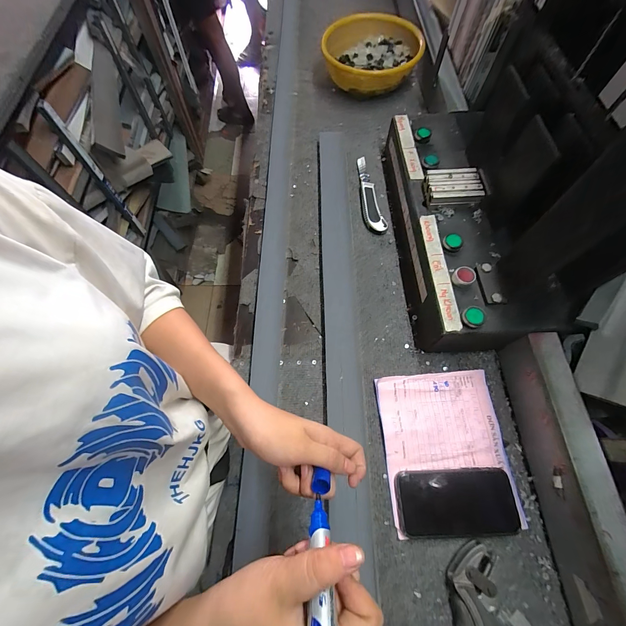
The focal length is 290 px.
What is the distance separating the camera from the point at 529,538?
0.35 meters

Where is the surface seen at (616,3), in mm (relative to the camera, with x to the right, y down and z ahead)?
(282, -288, 268)

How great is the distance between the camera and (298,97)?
2.351ft

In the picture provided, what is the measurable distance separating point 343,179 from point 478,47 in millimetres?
313

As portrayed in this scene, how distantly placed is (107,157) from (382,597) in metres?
1.24

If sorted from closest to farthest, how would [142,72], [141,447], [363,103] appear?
1. [141,447]
2. [363,103]
3. [142,72]

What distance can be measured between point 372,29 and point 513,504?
983mm

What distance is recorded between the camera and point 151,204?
1.25m

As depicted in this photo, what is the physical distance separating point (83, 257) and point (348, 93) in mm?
695

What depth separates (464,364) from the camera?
440 mm

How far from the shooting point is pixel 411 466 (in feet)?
1.27

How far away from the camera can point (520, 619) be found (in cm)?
32.7

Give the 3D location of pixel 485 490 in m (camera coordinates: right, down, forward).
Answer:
(0.222, 0.228, 0.370)

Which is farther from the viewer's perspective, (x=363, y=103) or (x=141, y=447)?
(x=363, y=103)

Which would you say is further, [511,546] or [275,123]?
[275,123]

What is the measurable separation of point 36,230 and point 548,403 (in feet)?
1.75

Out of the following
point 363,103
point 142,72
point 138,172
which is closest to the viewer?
point 363,103

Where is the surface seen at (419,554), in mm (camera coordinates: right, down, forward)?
(131, 296, 353)

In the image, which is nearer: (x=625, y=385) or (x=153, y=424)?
(x=153, y=424)

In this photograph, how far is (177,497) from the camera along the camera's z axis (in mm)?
259

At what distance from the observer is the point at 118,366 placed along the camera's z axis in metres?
0.20

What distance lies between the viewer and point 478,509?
36.3 cm

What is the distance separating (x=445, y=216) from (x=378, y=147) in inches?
10.93
